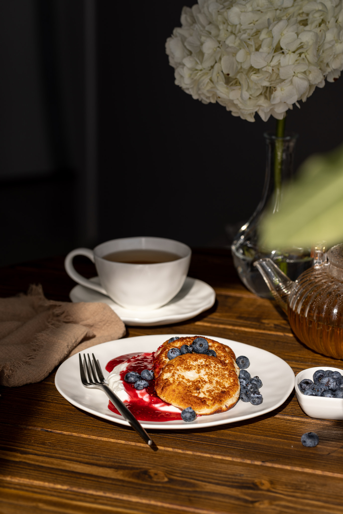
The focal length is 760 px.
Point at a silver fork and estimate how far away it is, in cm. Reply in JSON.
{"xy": [109, 393], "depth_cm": 67.5}
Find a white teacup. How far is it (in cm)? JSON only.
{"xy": [135, 275], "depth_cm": 86.5}
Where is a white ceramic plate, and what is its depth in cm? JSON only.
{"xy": [240, 411], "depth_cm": 66.5}
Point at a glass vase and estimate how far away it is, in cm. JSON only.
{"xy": [251, 228], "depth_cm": 93.4}
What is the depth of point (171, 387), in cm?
67.9
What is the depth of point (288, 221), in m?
0.43
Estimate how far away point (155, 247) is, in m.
0.97
